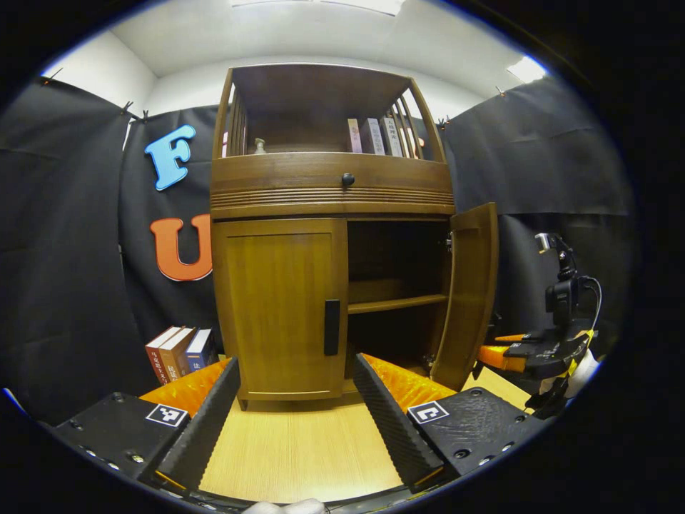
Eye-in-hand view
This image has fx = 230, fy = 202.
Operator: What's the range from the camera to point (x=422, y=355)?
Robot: 60.0 cm
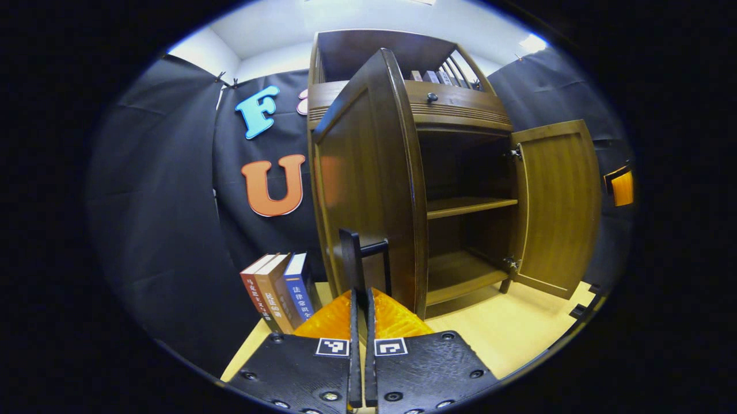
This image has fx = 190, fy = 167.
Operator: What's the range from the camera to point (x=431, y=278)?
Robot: 52.6 cm
